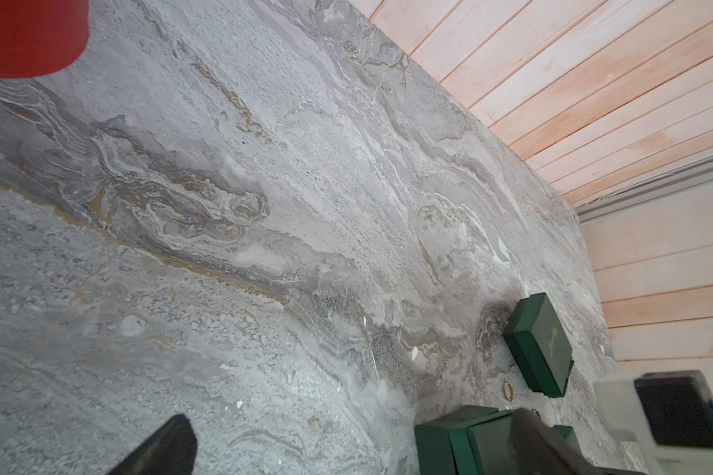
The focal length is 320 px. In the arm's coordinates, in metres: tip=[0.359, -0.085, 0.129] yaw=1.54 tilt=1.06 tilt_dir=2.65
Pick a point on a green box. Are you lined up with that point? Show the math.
Green box: pixel (535, 332)
Spot straight below the gripper: (225, 415)
Offset right in the picture ≈ 0.326 m
Offset up in the picture ≈ 0.071 m
Picture right, in the arm's axes = (cos(yaw), sin(yaw)) = (cos(1.54), sin(1.54)) = (0.031, 1.000)
Picture up, in the arm's axes = (-sin(yaw), cos(yaw)) = (-1.000, 0.031)
Move = offset right · picture right + offset up · picture up = 0.326 · (0.031, 1.000) + 0.071 · (-1.000, 0.031) = (-0.061, 0.328) m
Target = tip + move = (0.359, -0.085) + (-0.061, 0.328) = (0.298, 0.243) m
Distance to move = √((-0.061)² + 0.328²) = 0.334 m
Lined up (within 0.02 m)? 0.334 ≥ 0.02, so no
